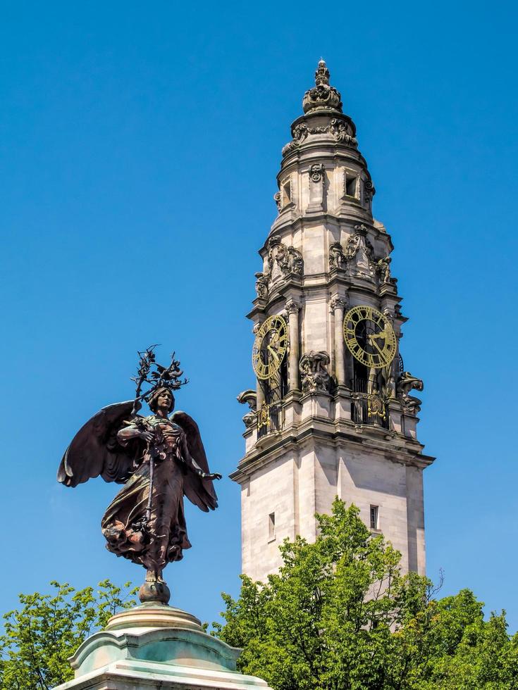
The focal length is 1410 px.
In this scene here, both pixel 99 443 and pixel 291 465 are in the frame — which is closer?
pixel 99 443

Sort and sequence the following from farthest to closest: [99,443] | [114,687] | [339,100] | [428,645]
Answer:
[339,100]
[428,645]
[99,443]
[114,687]

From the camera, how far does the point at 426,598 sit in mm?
46500

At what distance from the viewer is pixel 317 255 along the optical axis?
217ft

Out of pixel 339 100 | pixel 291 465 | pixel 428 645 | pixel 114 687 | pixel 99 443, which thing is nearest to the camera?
pixel 114 687

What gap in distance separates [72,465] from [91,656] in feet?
7.92

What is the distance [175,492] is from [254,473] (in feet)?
161

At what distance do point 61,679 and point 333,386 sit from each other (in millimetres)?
28276

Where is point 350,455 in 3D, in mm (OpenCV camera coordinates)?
(3989, 4802, 61312)

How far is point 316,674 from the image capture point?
39.6 meters

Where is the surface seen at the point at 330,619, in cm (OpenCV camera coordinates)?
(204, 788, 4044)

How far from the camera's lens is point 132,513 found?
15242 mm

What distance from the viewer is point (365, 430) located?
62188 mm

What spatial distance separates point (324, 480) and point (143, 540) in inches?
1792

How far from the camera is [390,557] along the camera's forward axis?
4416 cm

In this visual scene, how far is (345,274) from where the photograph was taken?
65.1 m

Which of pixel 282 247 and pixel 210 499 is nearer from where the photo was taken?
pixel 210 499

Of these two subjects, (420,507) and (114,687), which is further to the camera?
(420,507)

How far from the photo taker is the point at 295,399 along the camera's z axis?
62344mm

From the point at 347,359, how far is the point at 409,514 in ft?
24.7

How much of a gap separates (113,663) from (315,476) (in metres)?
46.7

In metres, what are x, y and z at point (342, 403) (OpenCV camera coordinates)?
(3.70, 2.56, 62.06)

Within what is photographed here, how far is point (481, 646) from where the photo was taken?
41.9 metres
